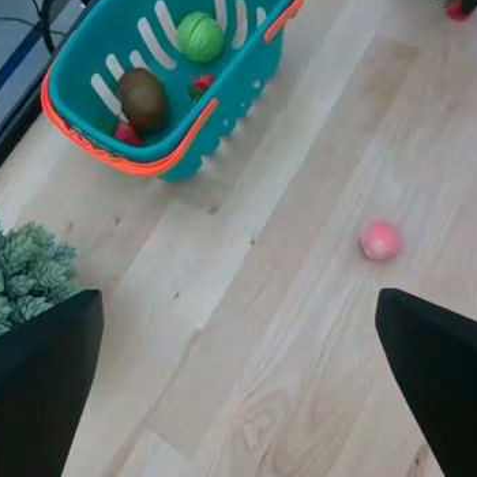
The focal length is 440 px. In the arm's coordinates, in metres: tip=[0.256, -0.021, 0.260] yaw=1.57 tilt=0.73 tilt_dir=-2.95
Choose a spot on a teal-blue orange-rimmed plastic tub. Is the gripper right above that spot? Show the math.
Teal-blue orange-rimmed plastic tub: at (123, 38)
Where the gripper would land: (275, 375)
Error right in the image ≈ -0.130 m
Error up in the image ≈ 0.322 m
Image right, in the arm's axes = (cos(yaw), sin(yaw)) = (cos(1.57), sin(1.57)) = (0.001, 1.000)
Image up, in the arm's axes = (-sin(yaw), cos(yaw)) = (-1.000, 0.001)
Move = error right × image right + error up × image up = -0.130 × (0.001, 1.000) + 0.322 × (-1.000, 0.001) = (-0.322, -0.130) m
New position = tip + move = (0.256, -0.021) + (-0.322, -0.130) = (-0.066, -0.151) m
Length of the move = √((-0.322)² + (-0.130)²) = 0.347 m
Lined up (within 0.02 m)? 0.347 ≥ 0.02, so no
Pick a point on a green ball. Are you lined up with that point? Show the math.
Green ball: at (202, 34)
Where the gripper would land: (275, 375)
Error right in the image ≈ -0.052 m
Error up in the image ≈ 0.332 m
Image right, in the arm's axes = (cos(yaw), sin(yaw)) = (cos(1.57), sin(1.57)) = (0.001, 1.000)
Image up, in the arm's axes = (-sin(yaw), cos(yaw)) = (-1.000, 0.001)
Move = error right × image right + error up × image up = -0.052 × (0.001, 1.000) + 0.332 × (-1.000, 0.001) = (-0.332, -0.052) m
New position = tip + move = (0.256, -0.021) + (-0.332, -0.052) = (-0.076, -0.073) m
Length of the move = √((-0.332)² + (-0.052)²) = 0.336 m
Lined up (within 0.02 m)? 0.336 ≥ 0.02, so no
